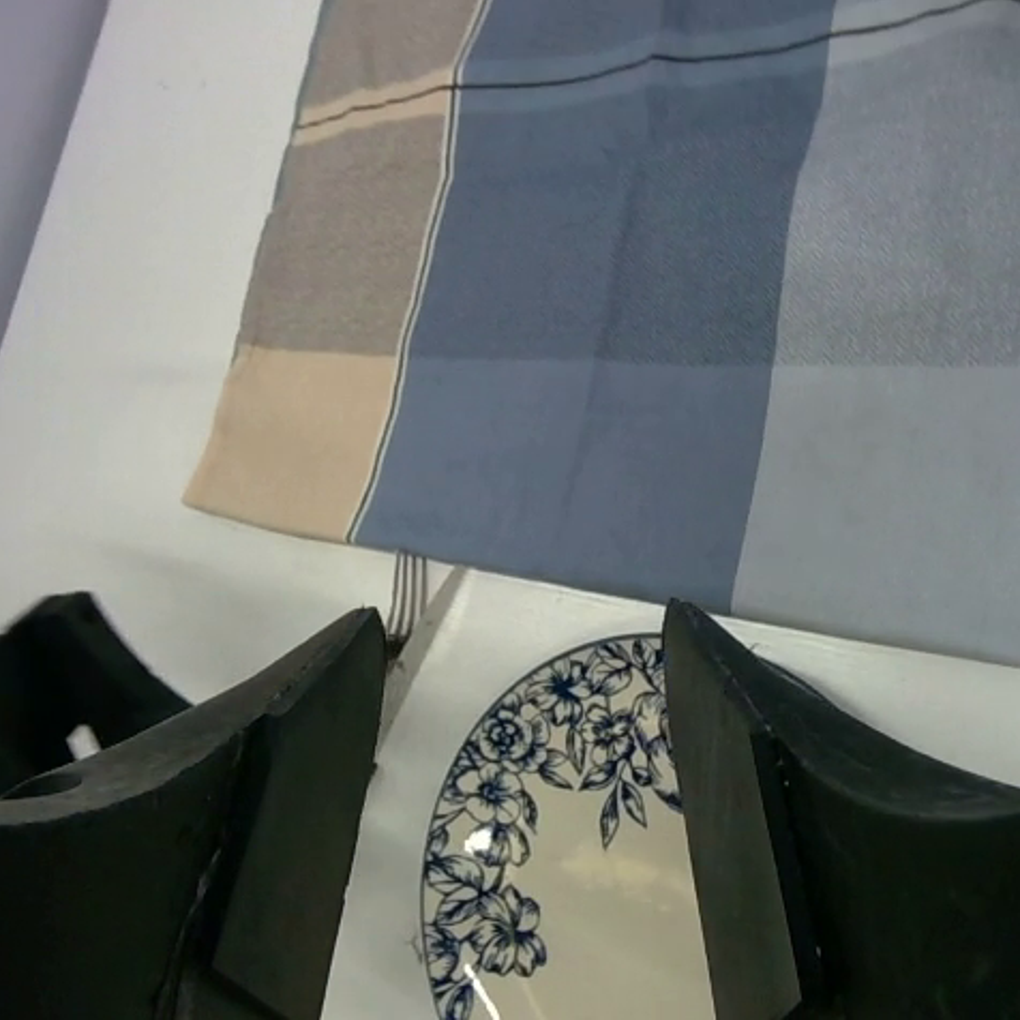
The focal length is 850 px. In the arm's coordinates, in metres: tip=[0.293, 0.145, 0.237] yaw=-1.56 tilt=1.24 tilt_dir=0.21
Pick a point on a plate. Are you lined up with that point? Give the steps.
Plate: pixel (556, 879)
Spot straight below the gripper: (820, 705)
Offset right in the picture ≈ -0.117 m
Offset up in the picture ≈ -0.066 m
Picture right, in the arm's axes = (cos(yaw), sin(yaw)) = (cos(-1.56), sin(-1.56)) = (0.011, -1.000)
Picture up, in the arm's axes = (-sin(yaw), cos(yaw)) = (1.000, 0.011)
Move = offset right × picture right + offset up × picture up = -0.117 × (0.011, -1.000) + (-0.066) × (1.000, 0.011) = (-0.067, 0.116) m
Goal = tip + move = (0.293, 0.145) + (-0.067, 0.116) = (0.226, 0.261) m
Length of the move = √((-0.067)² + 0.116²) = 0.134 m
Lined up (within 0.02 m)? 0.134 ≥ 0.02, so no
